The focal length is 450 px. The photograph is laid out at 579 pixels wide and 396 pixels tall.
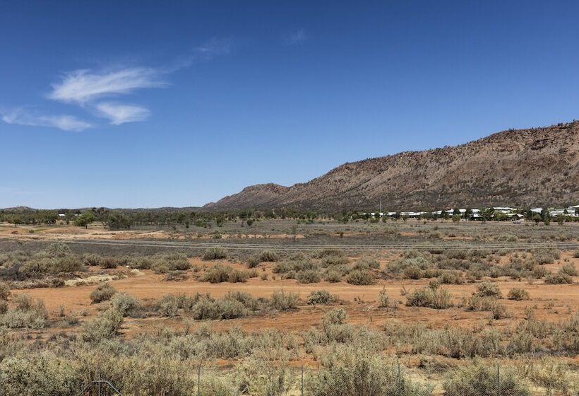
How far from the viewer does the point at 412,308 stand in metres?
16.8

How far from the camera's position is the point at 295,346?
36.7ft

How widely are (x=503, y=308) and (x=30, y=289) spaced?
22456 mm

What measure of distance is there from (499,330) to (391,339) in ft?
11.1

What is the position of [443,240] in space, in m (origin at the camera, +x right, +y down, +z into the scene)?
(16.92, 4.68, 49.19)

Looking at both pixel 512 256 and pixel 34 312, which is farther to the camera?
pixel 512 256

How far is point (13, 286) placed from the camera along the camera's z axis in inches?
949

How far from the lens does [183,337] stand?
37.6ft

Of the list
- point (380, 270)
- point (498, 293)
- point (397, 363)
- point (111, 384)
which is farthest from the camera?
point (380, 270)

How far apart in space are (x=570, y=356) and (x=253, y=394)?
7.50 meters

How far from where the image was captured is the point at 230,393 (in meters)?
7.50

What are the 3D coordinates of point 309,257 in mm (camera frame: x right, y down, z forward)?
(1524, 4465, 33969)

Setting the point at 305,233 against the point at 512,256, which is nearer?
the point at 512,256

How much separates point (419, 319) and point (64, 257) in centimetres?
2668

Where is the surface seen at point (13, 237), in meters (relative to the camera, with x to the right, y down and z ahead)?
(-39.41, 5.69, 63.94)

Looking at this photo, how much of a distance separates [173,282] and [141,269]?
6.57 m

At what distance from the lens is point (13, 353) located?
9.78 metres

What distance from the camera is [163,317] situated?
1608cm

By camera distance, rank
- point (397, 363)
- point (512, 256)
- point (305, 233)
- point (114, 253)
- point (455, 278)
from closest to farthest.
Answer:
point (397, 363), point (455, 278), point (512, 256), point (114, 253), point (305, 233)

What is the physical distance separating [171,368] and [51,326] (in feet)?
29.6

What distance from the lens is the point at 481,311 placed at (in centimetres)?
1588

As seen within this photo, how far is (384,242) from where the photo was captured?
162ft
